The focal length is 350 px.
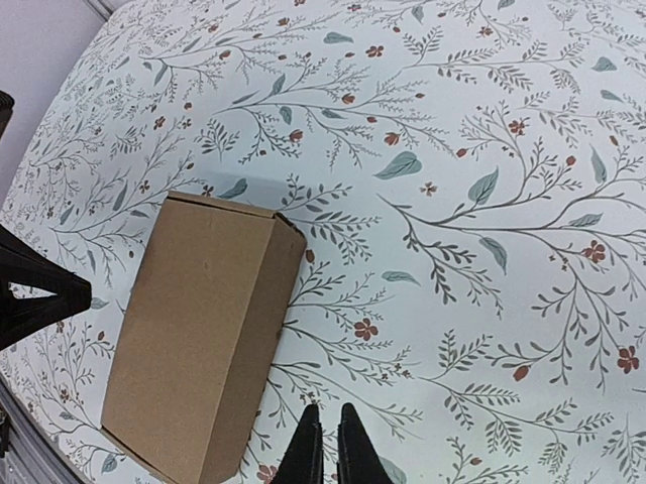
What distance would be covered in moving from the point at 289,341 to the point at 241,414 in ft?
0.192

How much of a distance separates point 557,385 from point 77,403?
16.12 inches

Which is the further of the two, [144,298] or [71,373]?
[71,373]

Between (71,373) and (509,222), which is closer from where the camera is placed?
(509,222)

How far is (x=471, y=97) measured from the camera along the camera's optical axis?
0.237 meters

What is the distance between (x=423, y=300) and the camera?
205 mm

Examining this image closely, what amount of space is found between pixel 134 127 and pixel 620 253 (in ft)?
1.565

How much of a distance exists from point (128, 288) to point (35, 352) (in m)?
0.193

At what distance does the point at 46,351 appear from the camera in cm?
29.0

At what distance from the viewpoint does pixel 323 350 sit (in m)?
0.213

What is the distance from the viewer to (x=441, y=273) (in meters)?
0.207

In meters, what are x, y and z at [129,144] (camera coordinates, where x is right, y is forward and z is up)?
(-0.221, 0.339, 0.108)

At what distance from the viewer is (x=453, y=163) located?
0.226m

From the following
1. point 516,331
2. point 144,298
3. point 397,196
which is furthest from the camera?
point 397,196

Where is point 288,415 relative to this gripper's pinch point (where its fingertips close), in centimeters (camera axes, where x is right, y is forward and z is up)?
(-2.5, 11.2, -6.3)

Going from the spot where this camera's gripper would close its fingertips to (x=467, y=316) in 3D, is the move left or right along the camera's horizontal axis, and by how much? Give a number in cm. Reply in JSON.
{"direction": "right", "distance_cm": 8.6}

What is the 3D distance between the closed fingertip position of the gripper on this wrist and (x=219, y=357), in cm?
10.2

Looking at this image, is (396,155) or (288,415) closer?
(288,415)

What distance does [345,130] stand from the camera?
0.849 feet

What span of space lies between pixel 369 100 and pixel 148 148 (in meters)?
0.232

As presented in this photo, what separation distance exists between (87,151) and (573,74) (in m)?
0.546

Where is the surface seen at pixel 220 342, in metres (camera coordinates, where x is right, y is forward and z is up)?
(-0.057, 0.178, -0.056)

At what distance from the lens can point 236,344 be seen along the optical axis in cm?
17.6

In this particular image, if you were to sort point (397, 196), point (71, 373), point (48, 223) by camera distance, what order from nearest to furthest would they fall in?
point (397, 196) → point (71, 373) → point (48, 223)

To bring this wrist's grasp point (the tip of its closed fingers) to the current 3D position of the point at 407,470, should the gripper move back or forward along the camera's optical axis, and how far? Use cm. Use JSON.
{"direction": "back", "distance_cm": 3.5}

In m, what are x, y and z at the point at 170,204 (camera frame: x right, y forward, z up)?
(-0.106, 0.220, 0.024)

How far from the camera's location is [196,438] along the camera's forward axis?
0.164 meters
